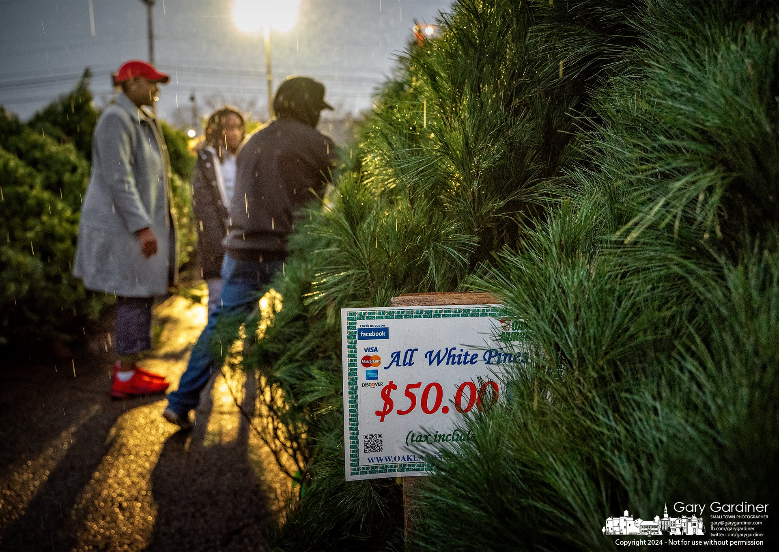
Pick the farther one: the woman in gray coat or the young person with braided hair at (215,192).
Answer: The young person with braided hair
Give me the range from the camera to the person in dark hooded jacket at (263,216). A rough figure will do.
Answer: 2.5 m
I'm trying to figure out how much farther back the point at (379,351) is than the point at (570,403). Any idea? A rough figure will do.
Answer: 0.2 m
For this image, is the red shoe at (137,386) less than 6.2 m away from the camera?
Answer: Yes
